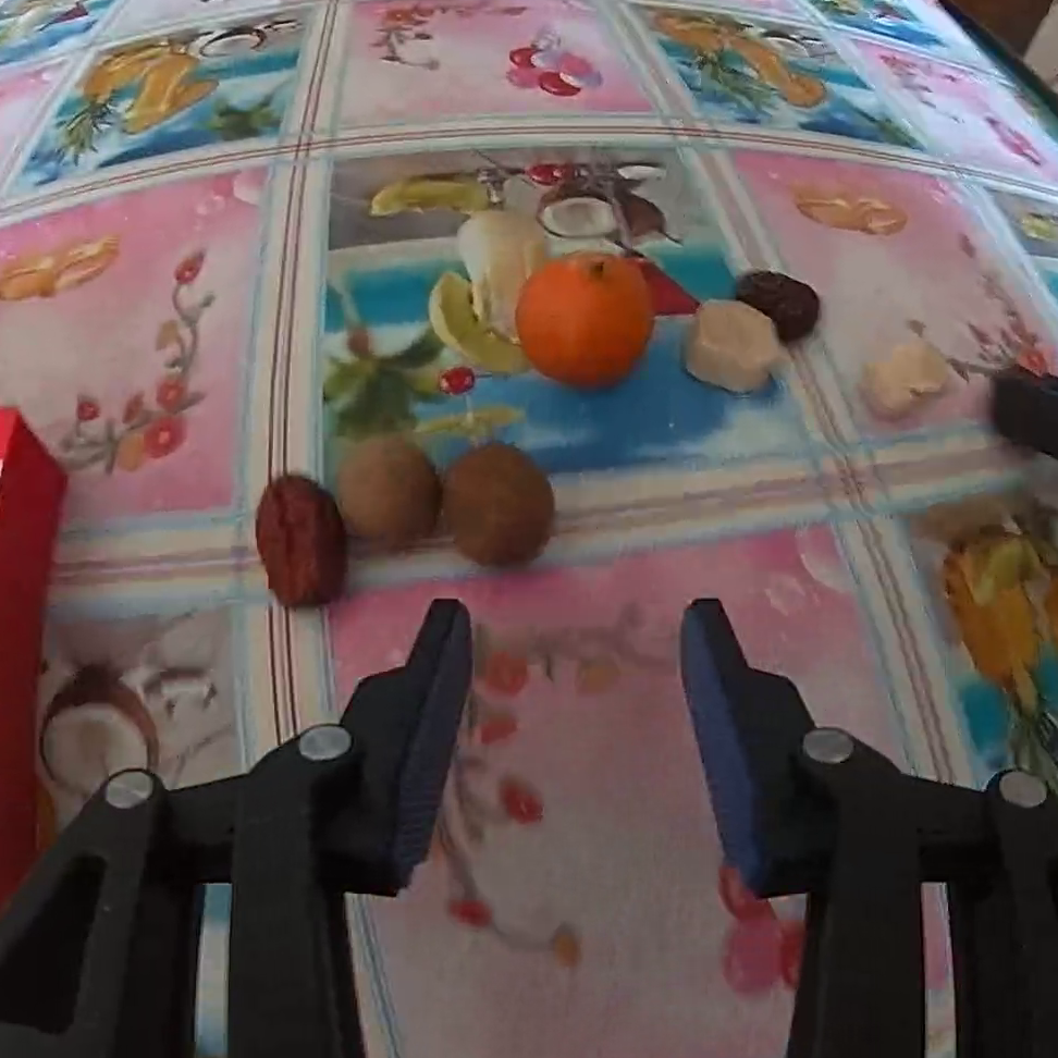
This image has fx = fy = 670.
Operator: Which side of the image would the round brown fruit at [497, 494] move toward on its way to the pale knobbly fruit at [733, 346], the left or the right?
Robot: right
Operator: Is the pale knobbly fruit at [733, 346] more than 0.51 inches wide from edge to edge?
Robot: yes
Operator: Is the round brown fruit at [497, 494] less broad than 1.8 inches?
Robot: yes
